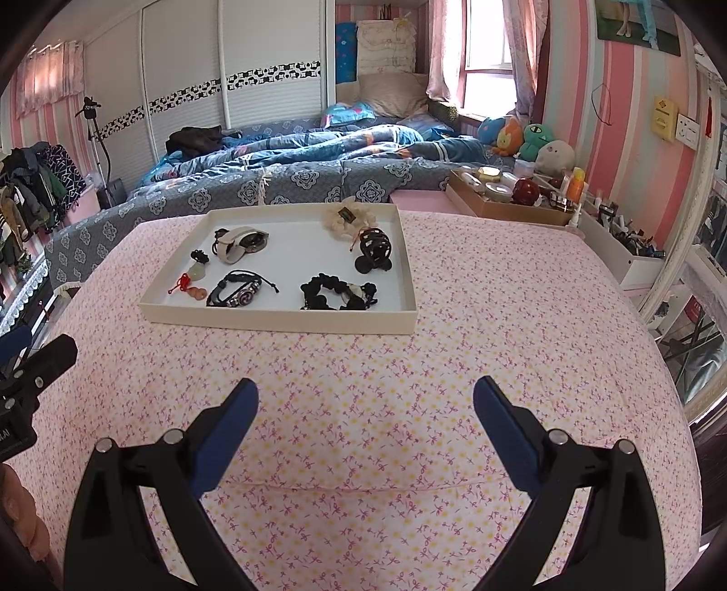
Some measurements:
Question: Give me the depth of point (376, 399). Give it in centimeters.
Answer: Maybe 23.0 centimeters.

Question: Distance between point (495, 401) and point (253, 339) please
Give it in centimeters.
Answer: My estimate is 24.6 centimeters.

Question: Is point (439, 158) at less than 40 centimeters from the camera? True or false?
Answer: False.

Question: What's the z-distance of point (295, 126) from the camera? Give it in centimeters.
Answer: Looks like 202.5 centimeters.

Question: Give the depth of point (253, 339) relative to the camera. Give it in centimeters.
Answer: Somewhere near 27.4 centimeters.

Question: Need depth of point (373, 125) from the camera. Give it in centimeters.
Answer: I'd estimate 191.2 centimeters.

